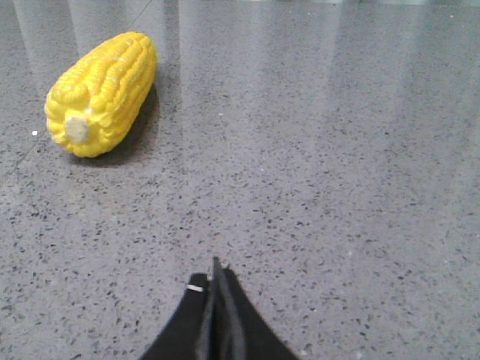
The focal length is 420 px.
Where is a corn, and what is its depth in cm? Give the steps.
Pixel: (94, 102)
Endpoints: (76, 63), (133, 121)
Size in pixels = √((133 - 76)² + (121 - 63)²) = 81 px
Real size ≈ 4.7 cm
Depth = focal length × real size / size in pixels = 420 × 4.7 / 81 = 24.4 cm
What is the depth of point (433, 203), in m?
0.228
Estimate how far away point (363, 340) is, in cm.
15.9
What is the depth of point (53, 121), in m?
0.239
